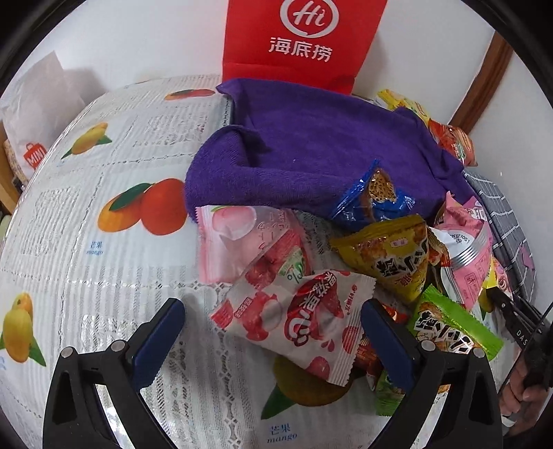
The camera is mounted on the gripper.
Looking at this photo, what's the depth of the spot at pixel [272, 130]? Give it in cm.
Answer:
21.2
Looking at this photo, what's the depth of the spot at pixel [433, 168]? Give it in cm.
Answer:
24.7
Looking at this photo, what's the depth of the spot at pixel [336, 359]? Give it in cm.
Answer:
9.7
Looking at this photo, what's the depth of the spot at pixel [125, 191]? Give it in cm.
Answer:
14.5
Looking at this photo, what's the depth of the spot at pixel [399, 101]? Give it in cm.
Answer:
31.1
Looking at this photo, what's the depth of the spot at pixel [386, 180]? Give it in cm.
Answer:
12.8
